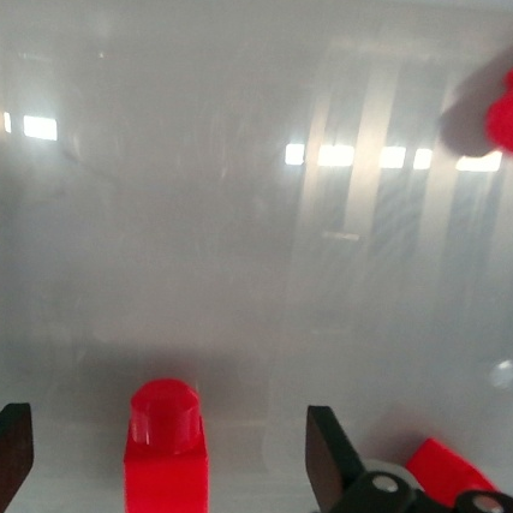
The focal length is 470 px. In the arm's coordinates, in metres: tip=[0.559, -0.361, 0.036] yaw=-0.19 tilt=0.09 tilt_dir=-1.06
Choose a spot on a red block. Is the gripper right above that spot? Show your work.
Red block: at (167, 470)
Going straight down, the gripper lands at: (169, 421)
Error right in the picture ≈ -0.001 m
Error up in the picture ≈ -0.015 m
Picture right, in the arm's axes = (cos(yaw), sin(yaw)) = (cos(-0.19), sin(-0.19)) = (0.982, -0.189)
Picture up, in the arm's axes = (-sin(yaw), cos(yaw)) = (0.189, 0.982)
Move = error right · picture right + error up · picture up = -0.001 · (0.982, -0.189) + (-0.015) · (0.189, 0.982) = (-0.004, -0.015) m
New position = tip + move = (0.559, -0.361) + (-0.004, -0.015) = (0.555, -0.376) m
Distance to move = √((-0.004)² + (-0.015)²) = 0.016 m
Lined up (within 0.02 m)? 0.016 < 0.02, so yes
